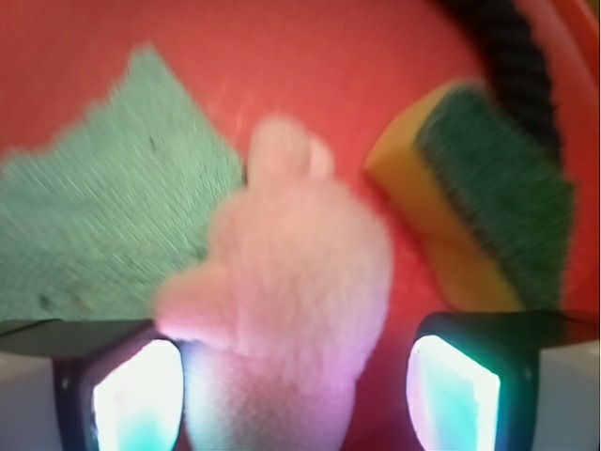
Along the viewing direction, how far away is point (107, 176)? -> 8 cm
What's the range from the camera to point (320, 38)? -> 10 cm
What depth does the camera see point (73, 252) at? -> 7 cm
